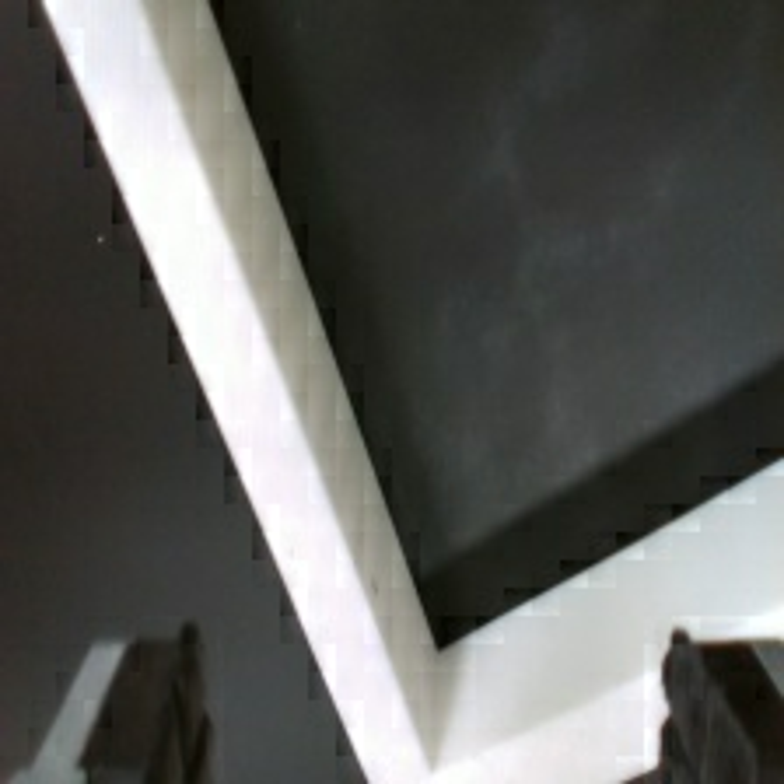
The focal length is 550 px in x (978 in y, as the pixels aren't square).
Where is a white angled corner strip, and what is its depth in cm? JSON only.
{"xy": [155, 82], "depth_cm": 12.7}
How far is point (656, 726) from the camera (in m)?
0.15
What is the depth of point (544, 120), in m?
0.14
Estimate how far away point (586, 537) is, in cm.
17.3
